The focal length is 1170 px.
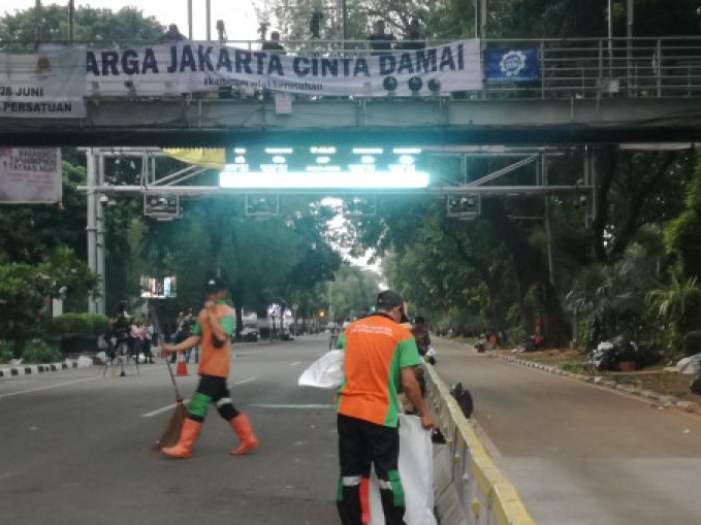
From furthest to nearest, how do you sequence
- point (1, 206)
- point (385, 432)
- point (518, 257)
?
point (1, 206)
point (518, 257)
point (385, 432)

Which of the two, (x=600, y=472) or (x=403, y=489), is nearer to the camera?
(x=403, y=489)

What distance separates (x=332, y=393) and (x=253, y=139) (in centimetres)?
480

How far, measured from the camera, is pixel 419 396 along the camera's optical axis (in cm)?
729

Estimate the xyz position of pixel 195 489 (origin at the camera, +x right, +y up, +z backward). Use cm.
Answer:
(-131, -192, -999)

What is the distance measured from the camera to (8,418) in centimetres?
1689

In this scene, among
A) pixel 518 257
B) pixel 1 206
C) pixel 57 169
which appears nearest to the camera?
pixel 57 169

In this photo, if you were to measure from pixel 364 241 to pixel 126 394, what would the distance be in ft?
94.6

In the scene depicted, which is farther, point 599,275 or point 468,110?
point 599,275

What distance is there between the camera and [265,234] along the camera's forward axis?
233 ft

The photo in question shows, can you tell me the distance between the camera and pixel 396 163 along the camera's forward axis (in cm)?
2907

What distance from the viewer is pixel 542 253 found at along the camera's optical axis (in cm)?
4446

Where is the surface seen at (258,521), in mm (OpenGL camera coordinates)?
(-664, -1881, -8520)

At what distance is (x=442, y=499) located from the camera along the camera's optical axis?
341 inches

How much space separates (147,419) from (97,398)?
4729mm

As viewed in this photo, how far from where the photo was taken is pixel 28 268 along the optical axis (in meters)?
36.9

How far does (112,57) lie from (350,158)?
22.8 feet

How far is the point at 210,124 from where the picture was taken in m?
20.8

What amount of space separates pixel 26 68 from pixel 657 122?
11.0 m

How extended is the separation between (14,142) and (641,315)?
1733 cm

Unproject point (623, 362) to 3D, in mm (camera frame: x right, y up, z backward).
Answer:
(6518, -2396, -27551)

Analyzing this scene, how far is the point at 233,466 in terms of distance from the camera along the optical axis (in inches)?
451

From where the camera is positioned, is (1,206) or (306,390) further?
(1,206)
